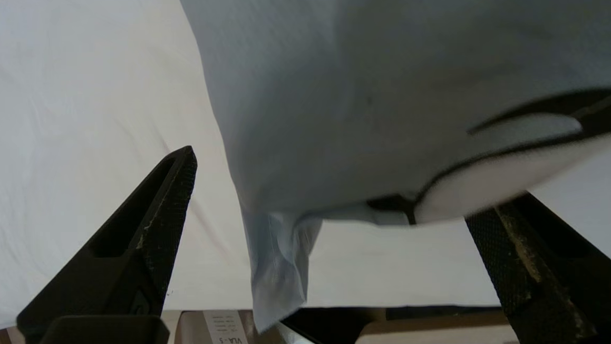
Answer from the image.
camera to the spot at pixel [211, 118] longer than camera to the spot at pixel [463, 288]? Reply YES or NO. YES.
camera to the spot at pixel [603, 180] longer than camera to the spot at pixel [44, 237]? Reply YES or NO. NO.
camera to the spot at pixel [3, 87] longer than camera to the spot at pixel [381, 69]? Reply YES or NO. YES.
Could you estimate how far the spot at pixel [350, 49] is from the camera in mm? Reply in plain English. I'd say 175 mm.
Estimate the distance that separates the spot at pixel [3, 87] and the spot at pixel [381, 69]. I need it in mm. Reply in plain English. That's roughly 374 mm.
